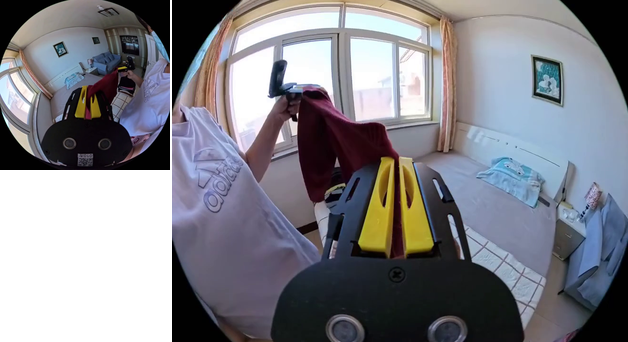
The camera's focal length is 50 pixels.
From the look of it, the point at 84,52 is 2.31 m from the camera.
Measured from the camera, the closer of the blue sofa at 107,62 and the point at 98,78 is the point at 98,78.
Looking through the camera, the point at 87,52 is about 2.40 m away.
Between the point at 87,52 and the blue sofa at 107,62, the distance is 1.34 m.
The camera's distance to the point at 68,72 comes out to 2.20 m.
